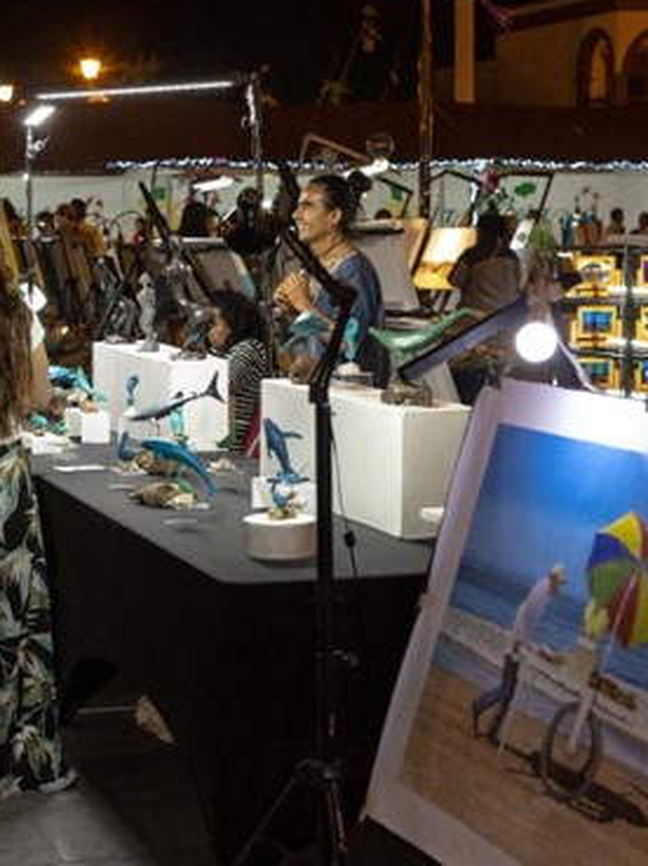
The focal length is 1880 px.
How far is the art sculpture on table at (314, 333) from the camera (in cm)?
503.9
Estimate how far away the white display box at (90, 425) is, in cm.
639.8
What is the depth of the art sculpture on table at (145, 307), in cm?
660.2
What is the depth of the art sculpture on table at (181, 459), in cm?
496.9
